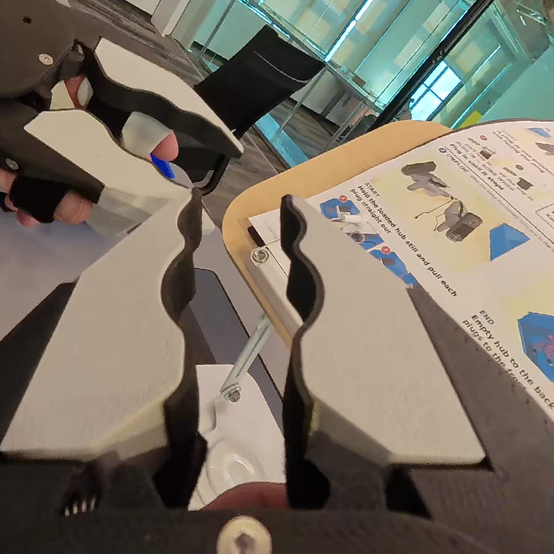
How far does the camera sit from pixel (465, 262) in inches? 13.3
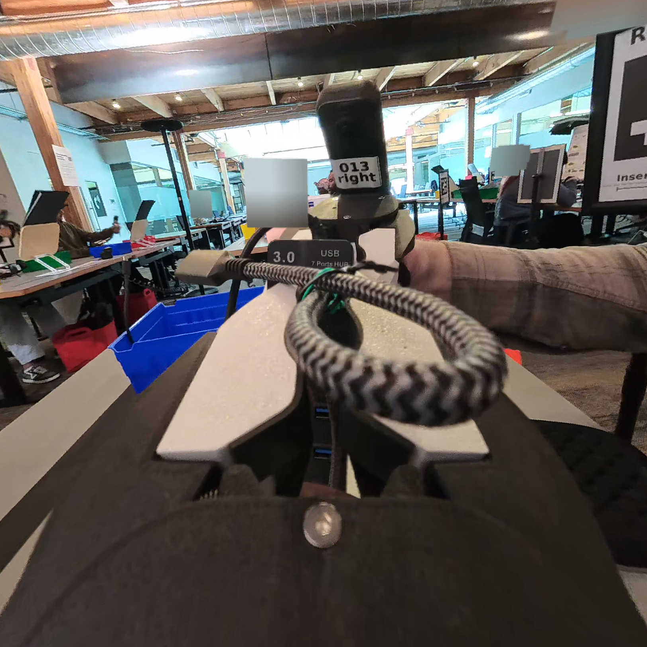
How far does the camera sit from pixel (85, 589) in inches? 1.8
